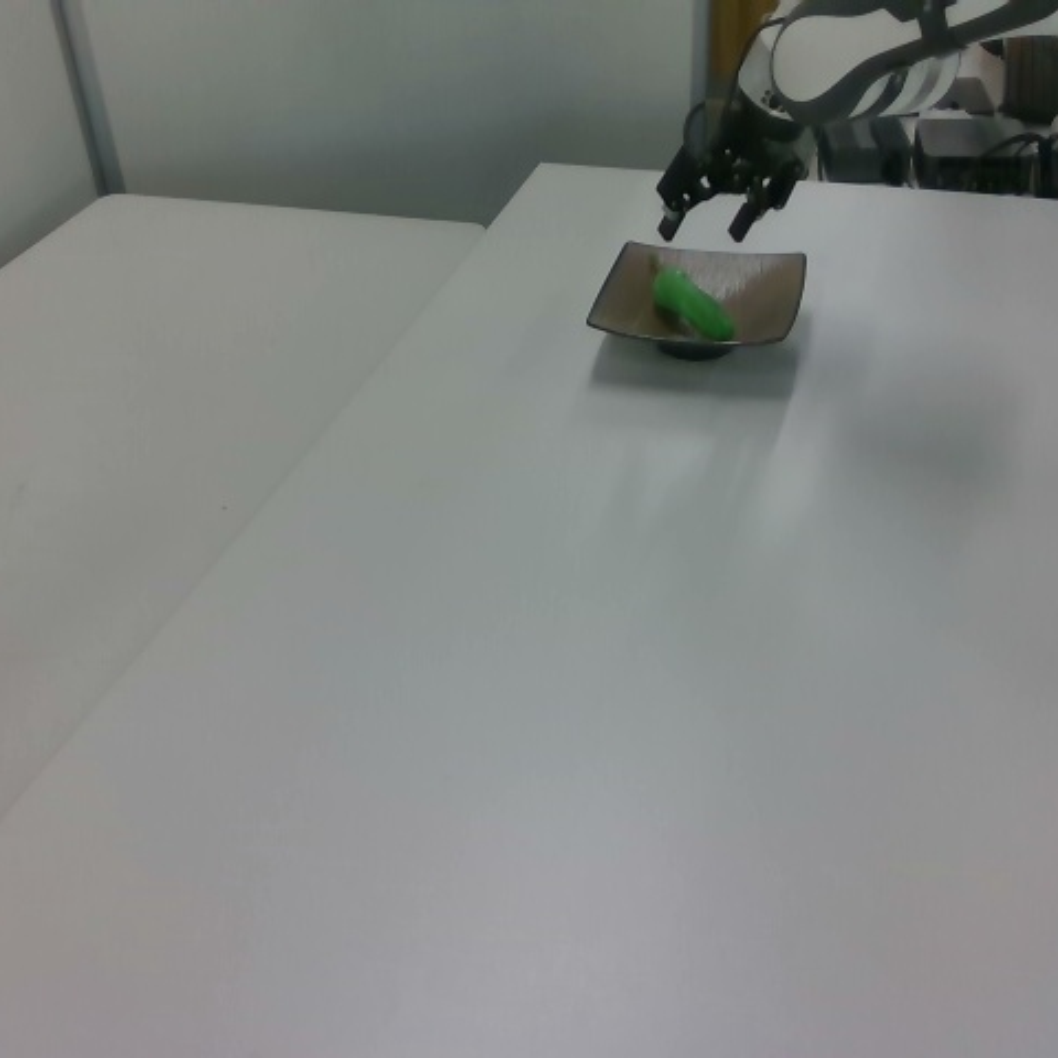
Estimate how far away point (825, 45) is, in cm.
109.6
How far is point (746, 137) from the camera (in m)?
1.297
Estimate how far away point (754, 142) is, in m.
1.297
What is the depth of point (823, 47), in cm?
109.7
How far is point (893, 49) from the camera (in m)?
1.063
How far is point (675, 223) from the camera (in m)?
1.378
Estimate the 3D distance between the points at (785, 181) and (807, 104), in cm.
26.2
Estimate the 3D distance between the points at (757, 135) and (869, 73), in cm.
21.2
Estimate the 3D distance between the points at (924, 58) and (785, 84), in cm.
11.8
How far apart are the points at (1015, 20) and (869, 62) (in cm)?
11.6
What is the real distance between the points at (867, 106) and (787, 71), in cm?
7.6
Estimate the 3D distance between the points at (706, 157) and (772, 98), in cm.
9.1
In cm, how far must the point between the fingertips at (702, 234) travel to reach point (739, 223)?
4.5
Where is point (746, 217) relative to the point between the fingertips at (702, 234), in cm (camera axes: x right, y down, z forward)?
4.7, -1.9, 0.0
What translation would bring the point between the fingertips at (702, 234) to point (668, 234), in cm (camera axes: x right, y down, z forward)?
-4.0, 0.7, -3.1
